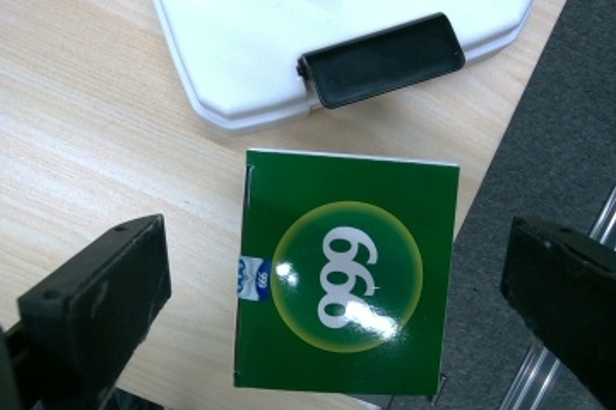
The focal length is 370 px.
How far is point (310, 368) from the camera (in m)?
0.132
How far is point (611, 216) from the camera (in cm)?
87.4
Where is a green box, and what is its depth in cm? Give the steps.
Pixel: (349, 216)
Endpoints: (240, 267), (447, 281)
Span in pixels = √((447 − 240)² + (281 − 267)²) = 207 px
Real span ≈ 7.3 cm
Depth = focal length × real span / span in pixels = 370 × 7.3 / 207 = 13.0 cm
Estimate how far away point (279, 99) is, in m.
0.175
